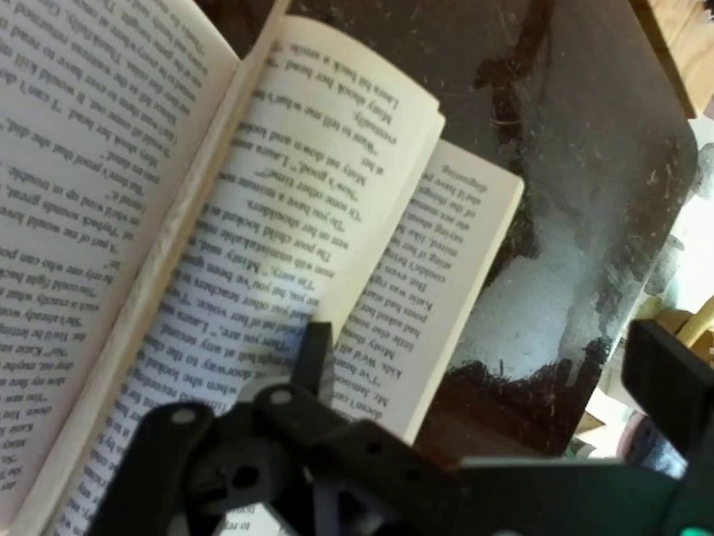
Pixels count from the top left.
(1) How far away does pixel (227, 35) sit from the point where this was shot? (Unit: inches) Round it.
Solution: 8
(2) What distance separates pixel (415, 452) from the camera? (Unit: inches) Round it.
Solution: 4
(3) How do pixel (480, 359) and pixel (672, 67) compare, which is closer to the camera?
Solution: pixel (480, 359)
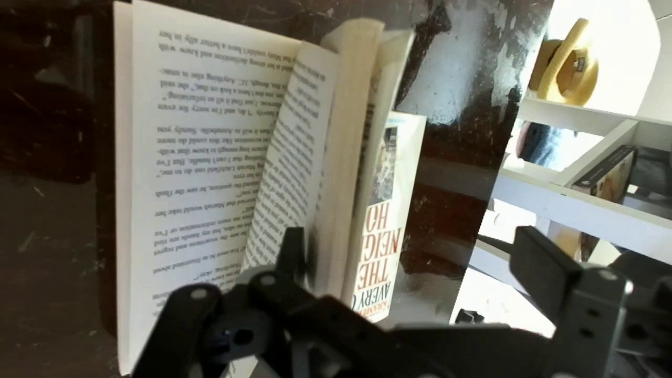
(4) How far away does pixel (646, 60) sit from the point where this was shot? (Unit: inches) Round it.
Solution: 68
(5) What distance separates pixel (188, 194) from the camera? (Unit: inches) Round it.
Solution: 8
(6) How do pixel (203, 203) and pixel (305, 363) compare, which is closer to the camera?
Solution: pixel (305, 363)
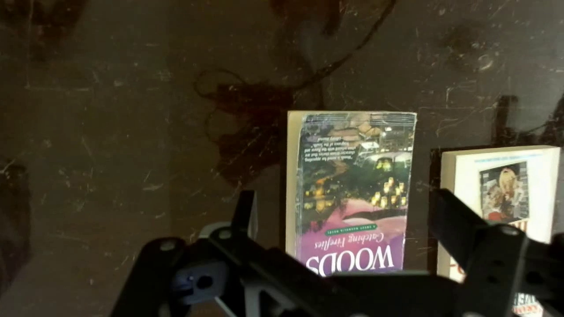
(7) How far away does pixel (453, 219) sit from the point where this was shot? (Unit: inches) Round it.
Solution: 5
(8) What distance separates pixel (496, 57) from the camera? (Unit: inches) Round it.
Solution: 11
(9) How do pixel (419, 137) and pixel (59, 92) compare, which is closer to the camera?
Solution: pixel (59, 92)
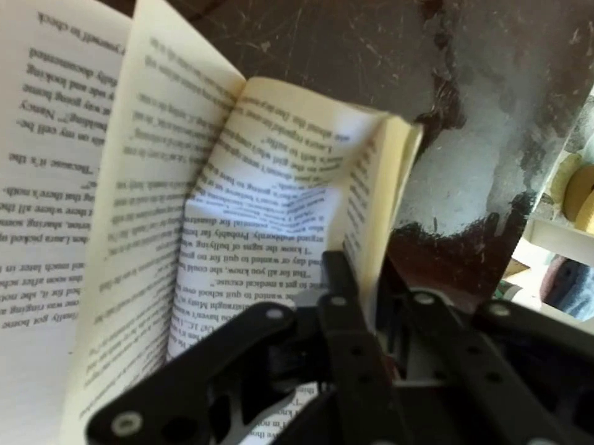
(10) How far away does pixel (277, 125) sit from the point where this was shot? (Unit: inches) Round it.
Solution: 8
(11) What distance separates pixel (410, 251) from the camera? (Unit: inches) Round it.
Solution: 13
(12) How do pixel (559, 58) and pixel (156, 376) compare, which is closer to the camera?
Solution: pixel (156, 376)
